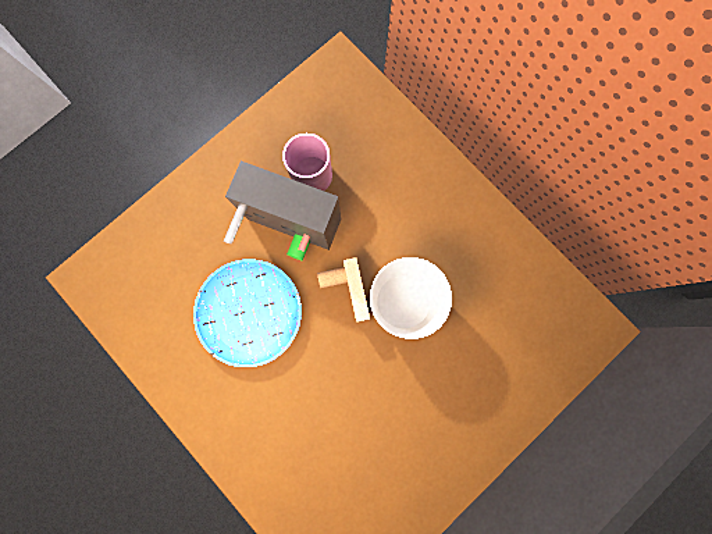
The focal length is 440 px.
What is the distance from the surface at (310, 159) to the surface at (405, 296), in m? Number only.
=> 0.31
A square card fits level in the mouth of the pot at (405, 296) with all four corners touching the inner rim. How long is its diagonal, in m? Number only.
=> 0.12
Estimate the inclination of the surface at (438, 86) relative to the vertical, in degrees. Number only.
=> 0
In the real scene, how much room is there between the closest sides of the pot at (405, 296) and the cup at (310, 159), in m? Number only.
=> 0.19
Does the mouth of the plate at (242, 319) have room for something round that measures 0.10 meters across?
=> Yes
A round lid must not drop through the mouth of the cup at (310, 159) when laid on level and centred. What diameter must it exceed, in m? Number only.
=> 0.07
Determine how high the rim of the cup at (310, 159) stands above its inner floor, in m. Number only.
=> 0.09
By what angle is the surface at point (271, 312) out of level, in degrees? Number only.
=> 0
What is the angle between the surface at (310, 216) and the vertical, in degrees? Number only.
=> 90
